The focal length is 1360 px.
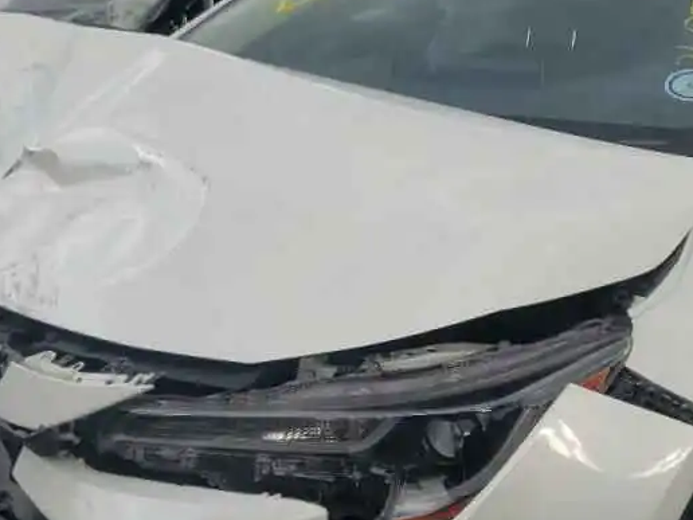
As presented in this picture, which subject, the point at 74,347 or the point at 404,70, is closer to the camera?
the point at 74,347

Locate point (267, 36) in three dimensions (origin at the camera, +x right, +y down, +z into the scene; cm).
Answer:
(-21, -59, 362)

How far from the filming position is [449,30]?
340cm

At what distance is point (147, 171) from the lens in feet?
8.86

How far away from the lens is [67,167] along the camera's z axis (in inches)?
112

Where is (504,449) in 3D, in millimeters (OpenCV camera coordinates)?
(246, 296, 2115)

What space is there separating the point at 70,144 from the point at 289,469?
44.6 inches

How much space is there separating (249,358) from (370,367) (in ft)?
0.64

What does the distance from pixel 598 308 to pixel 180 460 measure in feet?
2.53

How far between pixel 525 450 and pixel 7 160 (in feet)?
5.04

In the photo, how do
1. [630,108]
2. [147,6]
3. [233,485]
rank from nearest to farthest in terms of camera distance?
[233,485]
[630,108]
[147,6]

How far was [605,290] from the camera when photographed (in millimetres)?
2367

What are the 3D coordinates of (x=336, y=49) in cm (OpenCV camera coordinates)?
(-3, -53, 347)

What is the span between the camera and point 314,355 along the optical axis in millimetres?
2171

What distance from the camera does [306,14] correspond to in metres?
3.66

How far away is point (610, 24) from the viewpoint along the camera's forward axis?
3.23m

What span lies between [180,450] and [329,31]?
1.69 meters

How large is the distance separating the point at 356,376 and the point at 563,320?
0.39 m

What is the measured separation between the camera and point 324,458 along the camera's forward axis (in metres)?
2.08

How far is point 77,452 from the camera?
219cm

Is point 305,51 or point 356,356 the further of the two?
point 305,51

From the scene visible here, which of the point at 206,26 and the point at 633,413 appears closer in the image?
the point at 633,413

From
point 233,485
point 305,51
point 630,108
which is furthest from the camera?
point 305,51
